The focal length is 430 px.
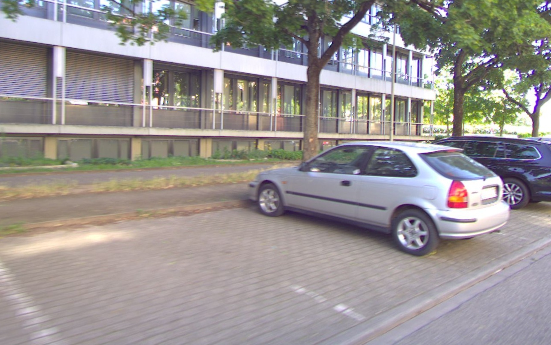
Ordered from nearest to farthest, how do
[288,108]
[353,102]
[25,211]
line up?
[25,211]
[288,108]
[353,102]

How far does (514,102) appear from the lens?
36.7 meters

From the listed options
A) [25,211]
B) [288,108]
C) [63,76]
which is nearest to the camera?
[25,211]

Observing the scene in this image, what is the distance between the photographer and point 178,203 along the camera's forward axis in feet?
24.1

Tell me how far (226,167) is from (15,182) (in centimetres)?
652

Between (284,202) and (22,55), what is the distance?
1362 cm

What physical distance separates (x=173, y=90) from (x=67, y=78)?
24.1 ft

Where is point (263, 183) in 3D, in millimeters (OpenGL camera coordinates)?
(-216, -174, -7673)

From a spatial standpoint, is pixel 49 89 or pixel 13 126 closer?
pixel 13 126

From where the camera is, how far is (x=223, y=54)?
2059 cm

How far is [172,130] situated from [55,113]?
491cm

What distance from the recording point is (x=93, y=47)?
632 inches

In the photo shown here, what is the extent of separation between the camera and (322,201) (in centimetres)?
663

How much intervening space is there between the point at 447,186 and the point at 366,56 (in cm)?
2778

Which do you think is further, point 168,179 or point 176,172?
point 176,172

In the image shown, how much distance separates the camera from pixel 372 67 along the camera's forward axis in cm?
3188

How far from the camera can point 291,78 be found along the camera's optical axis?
25.8 meters

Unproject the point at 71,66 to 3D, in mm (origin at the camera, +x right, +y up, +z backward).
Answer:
(-8408, 4185, -16677)

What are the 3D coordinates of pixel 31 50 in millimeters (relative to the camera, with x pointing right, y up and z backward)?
(-9454, 4512, -15548)

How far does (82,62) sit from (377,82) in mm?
20289

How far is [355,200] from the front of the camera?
618 cm

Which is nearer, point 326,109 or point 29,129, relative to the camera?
point 29,129

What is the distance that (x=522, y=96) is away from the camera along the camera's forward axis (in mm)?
35509
